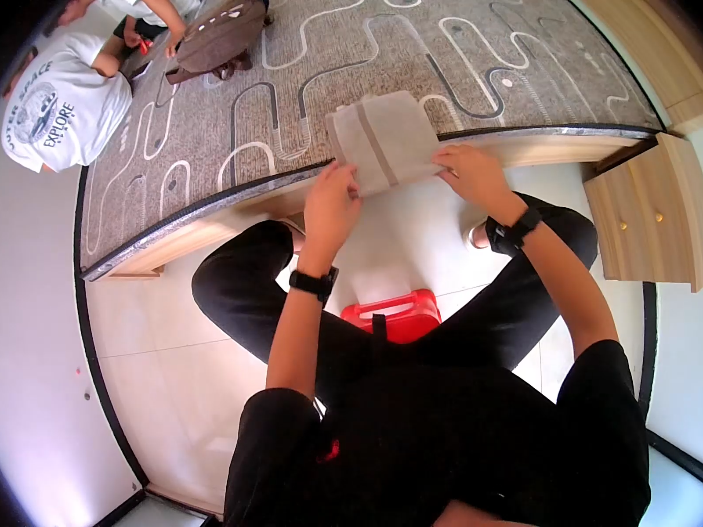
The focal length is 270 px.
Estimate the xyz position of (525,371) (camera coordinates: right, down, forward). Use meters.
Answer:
(0.567, 0.345, 0.698)

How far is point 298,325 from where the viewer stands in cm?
33.9

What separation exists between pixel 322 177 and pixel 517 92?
17.88 inches

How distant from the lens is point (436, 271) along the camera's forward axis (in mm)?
824

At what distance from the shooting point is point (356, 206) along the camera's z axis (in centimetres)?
39.2

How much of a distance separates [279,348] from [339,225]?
0.18 m

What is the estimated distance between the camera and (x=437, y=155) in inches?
14.44

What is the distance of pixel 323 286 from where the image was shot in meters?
0.36

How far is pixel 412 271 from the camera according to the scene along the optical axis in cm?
83.1

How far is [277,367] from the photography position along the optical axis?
1.091 feet

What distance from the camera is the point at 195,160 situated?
1.649 feet

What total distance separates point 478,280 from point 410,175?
0.53 m

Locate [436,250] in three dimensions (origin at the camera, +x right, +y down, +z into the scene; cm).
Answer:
(26.6, -4.2, 82.2)

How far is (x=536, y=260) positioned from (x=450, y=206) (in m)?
0.54

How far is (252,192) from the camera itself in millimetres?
483

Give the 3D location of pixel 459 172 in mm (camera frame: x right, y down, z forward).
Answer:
(146, -127, 335)

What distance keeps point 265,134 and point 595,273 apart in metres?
1.13
